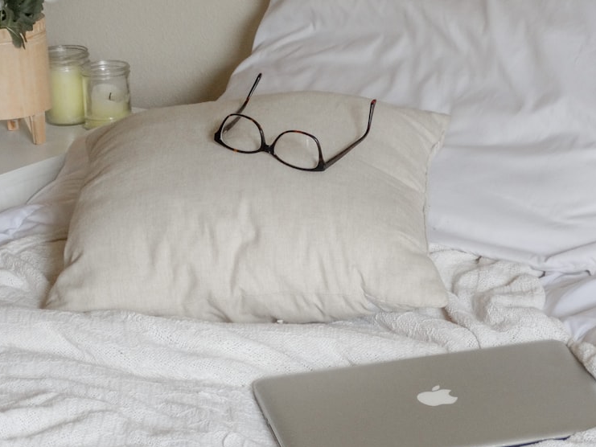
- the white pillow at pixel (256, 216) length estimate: 0.37 m.
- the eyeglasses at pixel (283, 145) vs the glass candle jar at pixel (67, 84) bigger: The eyeglasses.
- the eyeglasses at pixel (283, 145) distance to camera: 1.64 m.
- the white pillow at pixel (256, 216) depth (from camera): 1.56 m.
